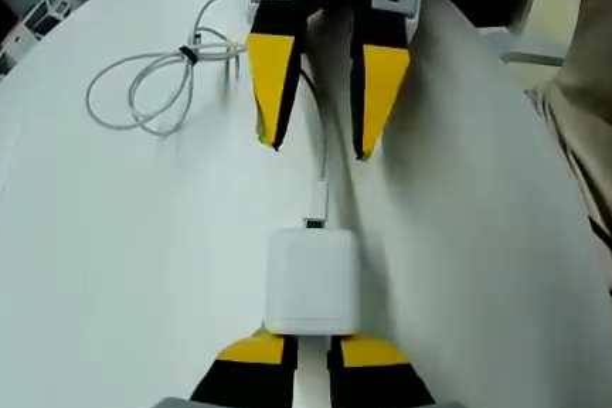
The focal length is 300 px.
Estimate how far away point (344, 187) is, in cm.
15.6
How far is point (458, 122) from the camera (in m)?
0.157
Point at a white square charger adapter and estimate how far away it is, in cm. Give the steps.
Pixel: (313, 261)
Endpoints: (312, 228), (312, 335)
Size in pixels = 335 - 228 = 107 px
True size ~ 3.7 cm
Depth = focal length * true size / size in pixels = 300 * 3.7 / 107 = 10.4 cm
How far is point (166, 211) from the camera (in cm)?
17.3
